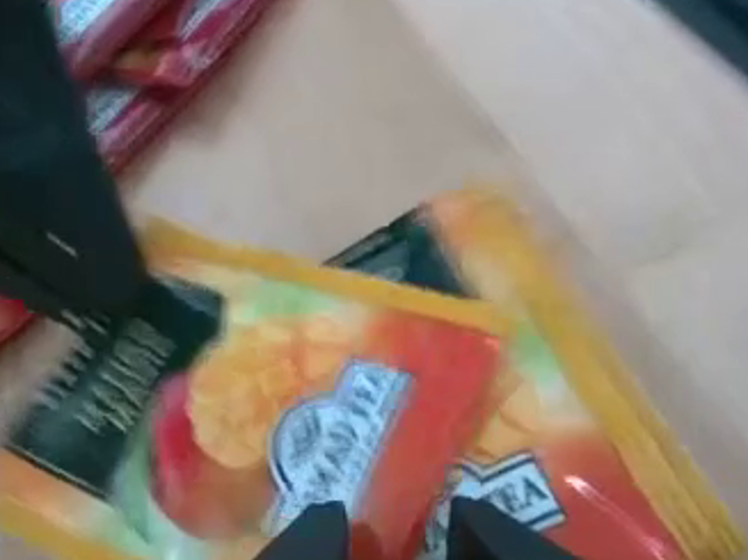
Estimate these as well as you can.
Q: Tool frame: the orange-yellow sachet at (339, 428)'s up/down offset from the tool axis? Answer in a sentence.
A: To line the gripper up with the orange-yellow sachet at (339, 428) in its own frame, it must move 0.9 centimeters up.
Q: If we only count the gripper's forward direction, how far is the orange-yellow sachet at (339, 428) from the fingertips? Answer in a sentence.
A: The orange-yellow sachet at (339, 428) lies ahead of the gripper tips, along the gripper axis, by 1.3 centimeters.
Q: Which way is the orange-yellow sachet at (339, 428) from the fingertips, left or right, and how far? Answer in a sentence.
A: I need to move sideways to line up with the orange-yellow sachet at (339, 428), and the move is 0.7 centimeters left.
